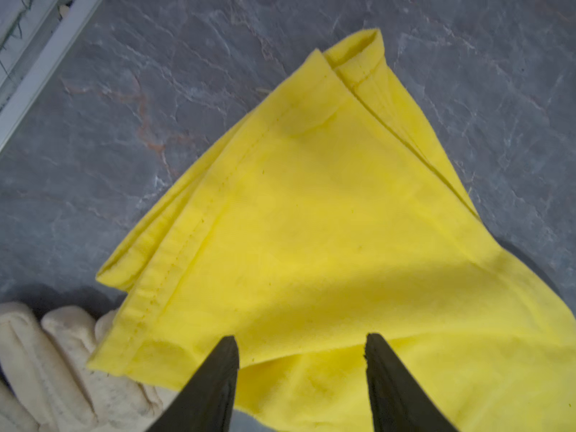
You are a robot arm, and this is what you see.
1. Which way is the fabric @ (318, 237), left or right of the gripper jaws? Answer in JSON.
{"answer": "right"}
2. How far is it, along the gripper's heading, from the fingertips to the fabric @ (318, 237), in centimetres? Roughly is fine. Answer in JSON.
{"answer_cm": 8}
